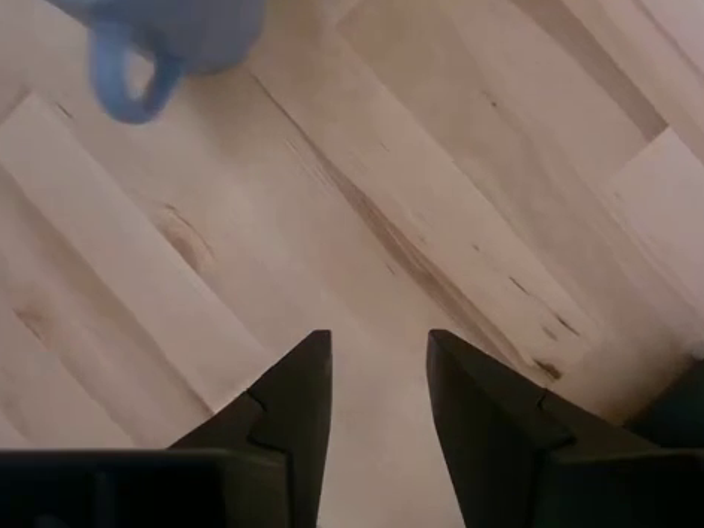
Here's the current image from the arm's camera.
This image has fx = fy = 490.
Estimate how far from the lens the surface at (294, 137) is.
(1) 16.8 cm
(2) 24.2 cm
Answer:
(2)
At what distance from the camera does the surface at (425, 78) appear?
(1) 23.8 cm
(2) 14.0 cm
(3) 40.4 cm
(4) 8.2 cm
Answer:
(1)
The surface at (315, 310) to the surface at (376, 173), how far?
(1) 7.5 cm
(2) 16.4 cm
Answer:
(1)
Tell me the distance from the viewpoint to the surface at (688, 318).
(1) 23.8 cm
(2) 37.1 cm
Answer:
(1)
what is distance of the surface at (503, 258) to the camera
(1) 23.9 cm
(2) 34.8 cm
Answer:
(1)
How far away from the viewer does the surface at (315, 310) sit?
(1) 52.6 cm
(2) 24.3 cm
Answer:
(2)
